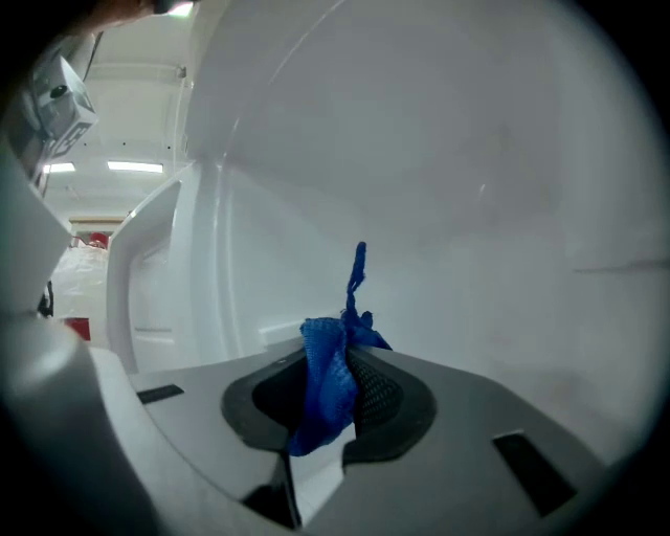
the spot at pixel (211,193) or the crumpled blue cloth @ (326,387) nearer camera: The crumpled blue cloth @ (326,387)
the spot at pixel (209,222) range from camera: 4.2 in
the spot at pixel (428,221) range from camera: 5.6 in
